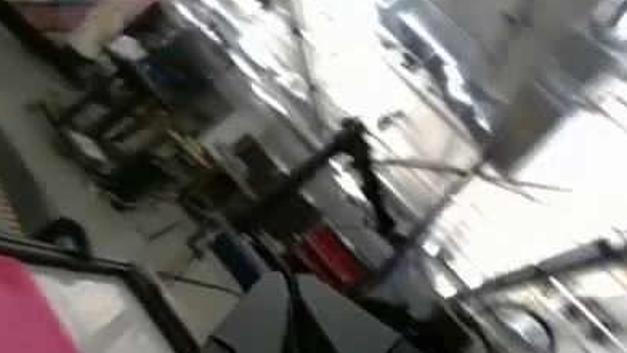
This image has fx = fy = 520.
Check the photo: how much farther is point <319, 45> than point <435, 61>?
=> 67 centimetres
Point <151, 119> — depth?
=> 458 centimetres
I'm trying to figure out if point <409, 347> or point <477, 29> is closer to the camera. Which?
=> point <409, 347>
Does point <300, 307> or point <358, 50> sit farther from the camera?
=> point <358, 50>
